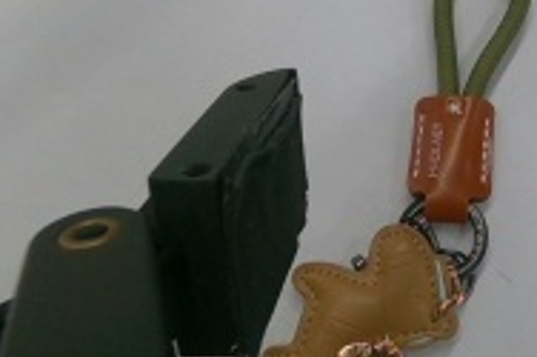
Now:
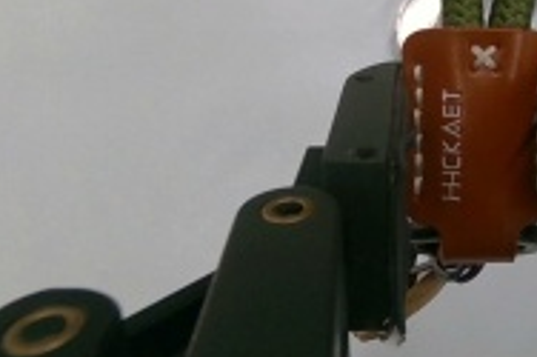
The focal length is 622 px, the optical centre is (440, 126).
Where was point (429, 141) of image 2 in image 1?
moved
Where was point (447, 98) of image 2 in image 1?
moved
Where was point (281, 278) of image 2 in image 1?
on the gripper
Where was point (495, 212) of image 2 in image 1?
moved
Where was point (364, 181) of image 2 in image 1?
on the gripper
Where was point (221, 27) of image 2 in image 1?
out of view
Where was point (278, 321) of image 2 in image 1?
on the gripper
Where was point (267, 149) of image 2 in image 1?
out of view
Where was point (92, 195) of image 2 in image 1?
out of view
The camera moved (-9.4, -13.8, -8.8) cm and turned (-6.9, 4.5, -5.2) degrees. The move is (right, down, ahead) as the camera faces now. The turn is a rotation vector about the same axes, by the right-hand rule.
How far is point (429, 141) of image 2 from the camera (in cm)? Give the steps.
Match in image 1: it moved, so can't triangulate
Depth ~ 9.2 cm
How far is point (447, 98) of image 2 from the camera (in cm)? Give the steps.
Match in image 1: it moved, so can't triangulate
Depth ~ 9.1 cm
